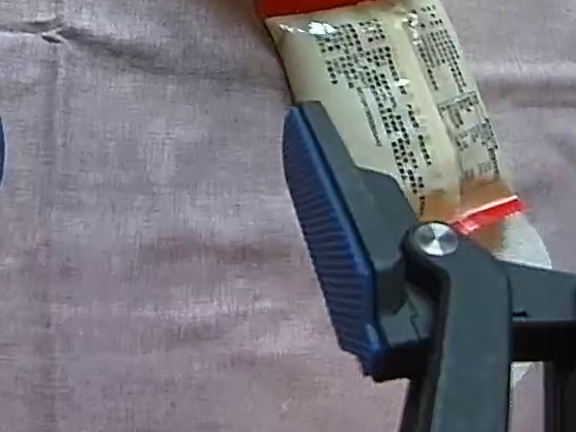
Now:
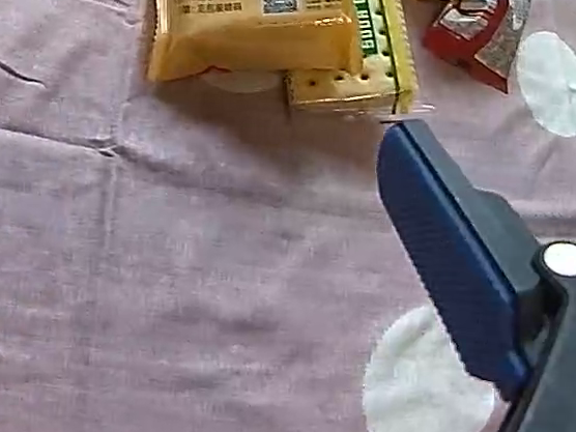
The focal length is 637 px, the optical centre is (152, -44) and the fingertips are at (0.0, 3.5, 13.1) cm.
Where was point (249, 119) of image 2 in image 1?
out of view
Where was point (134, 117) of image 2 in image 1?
out of view
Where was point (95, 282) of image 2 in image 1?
[49, 214]
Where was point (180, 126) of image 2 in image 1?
out of view
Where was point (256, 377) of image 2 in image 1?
[268, 319]
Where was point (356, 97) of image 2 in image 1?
out of view
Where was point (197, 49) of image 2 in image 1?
out of view
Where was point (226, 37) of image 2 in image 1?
out of view
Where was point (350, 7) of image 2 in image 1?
out of view
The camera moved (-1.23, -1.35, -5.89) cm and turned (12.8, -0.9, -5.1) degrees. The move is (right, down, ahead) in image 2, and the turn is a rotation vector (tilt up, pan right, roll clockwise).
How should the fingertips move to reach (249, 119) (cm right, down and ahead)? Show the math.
In image 1: out of view, so can't triangulate
Depth by eye: about 25.3 cm
Right of the camera: about 3.9 cm
Down from the camera: about 6.7 cm
From the fingertips = (right, down, depth) - fingertips = (3.9, 6.7, 25.3) - (0.0, 3.5, 13.1) = (3.9, 3.2, 12.2) cm
Between the fingers? no
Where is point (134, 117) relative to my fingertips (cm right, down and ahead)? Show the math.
In image 1: out of view, so can't triangulate
Depth by eye: about 24.0 cm
Right of the camera = (x - centre x) * depth / focal length = (134 - 152) * 24.0 / 637 = -0.7 cm
Down from the camera = (y - centre y) * depth / focal length = (117 - (-44)) * 24.0 / 637 = 6.1 cm
From the fingertips = (right, down, depth) - fingertips = (-0.7, 6.1, 24.0) - (0.0, 3.5, 13.1) = (-0.7, 2.6, 10.9) cm
Between the fingers? no
